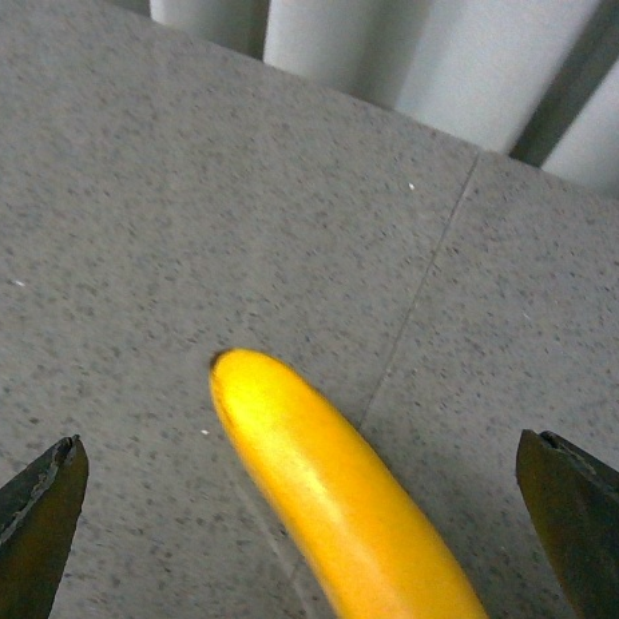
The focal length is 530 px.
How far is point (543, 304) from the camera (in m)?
0.239
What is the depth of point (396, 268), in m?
0.244
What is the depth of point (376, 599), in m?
0.139
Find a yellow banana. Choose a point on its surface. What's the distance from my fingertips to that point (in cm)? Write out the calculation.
Where the fingertips would meet: pixel (284, 446), depth ≈ 10.0 cm
Yellow banana: pixel (395, 584), depth ≈ 13.9 cm
Ahead = object depth − fingertip depth = 13.9 − 10.0 = 3.9 cm
Right of the fingertips ≈ 3.2 cm
Down from the fingertips ≈ 4.5 cm
Distance = √(ahead² + right² + down²) = √(3.9² + 3.2² + 4.5²) = 6.8 cm
